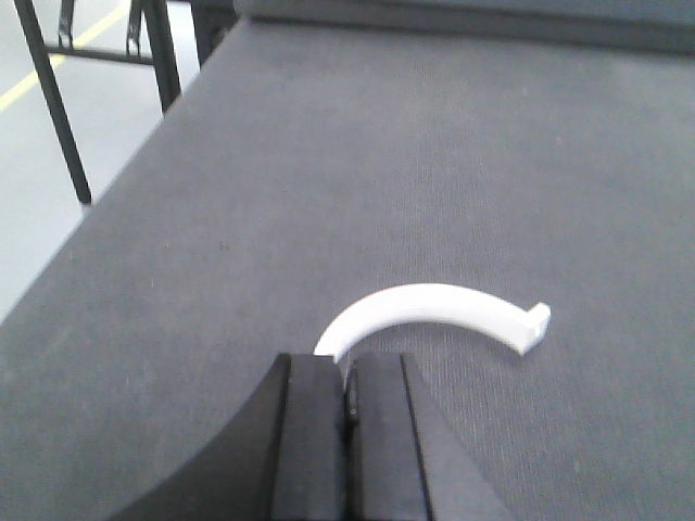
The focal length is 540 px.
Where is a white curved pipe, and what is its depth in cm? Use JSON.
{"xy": [481, 312], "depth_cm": 36.9}
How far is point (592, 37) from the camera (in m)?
0.78
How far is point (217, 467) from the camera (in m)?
0.08
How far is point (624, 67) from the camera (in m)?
0.73
